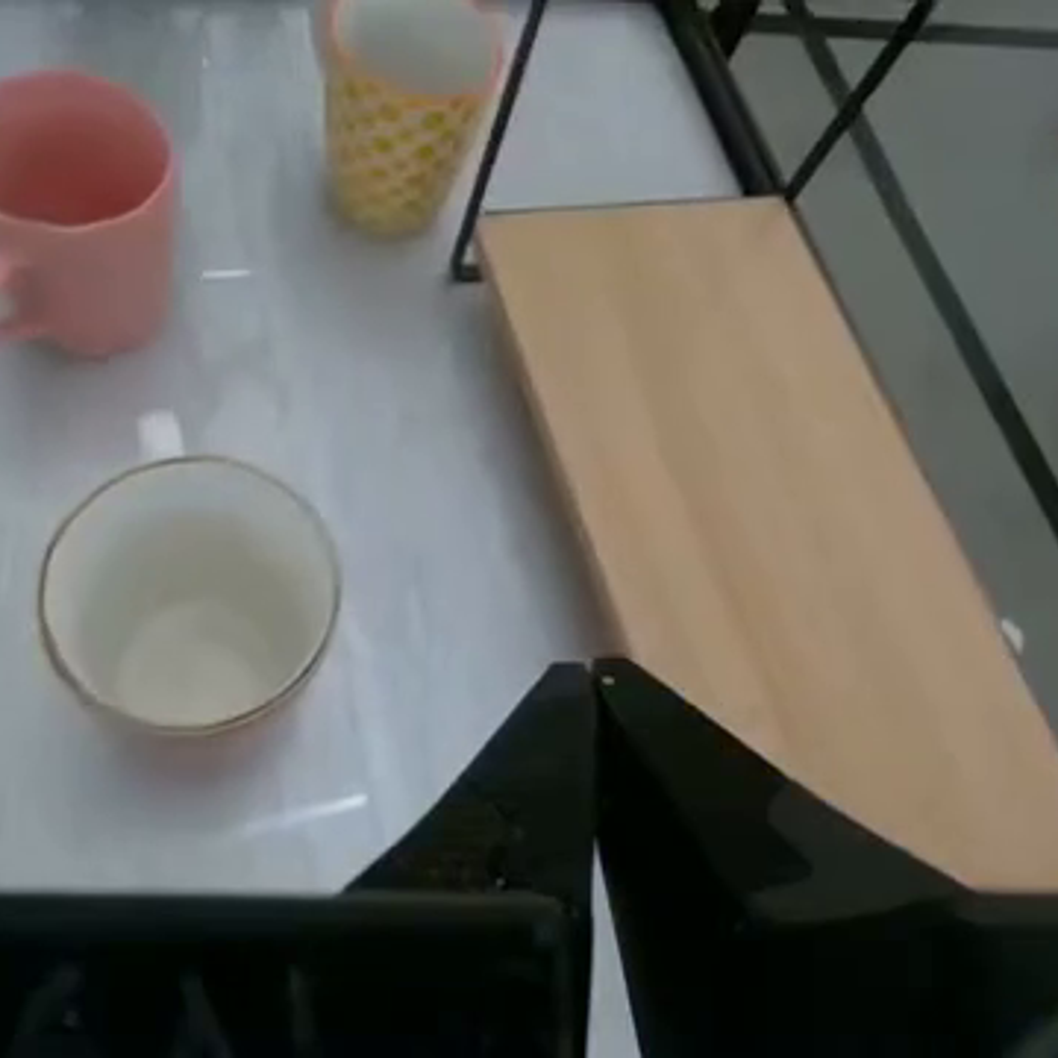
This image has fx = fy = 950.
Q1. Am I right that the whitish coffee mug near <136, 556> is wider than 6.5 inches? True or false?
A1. False

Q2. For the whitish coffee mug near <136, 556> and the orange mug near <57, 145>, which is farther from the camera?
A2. The orange mug, it's more distant.

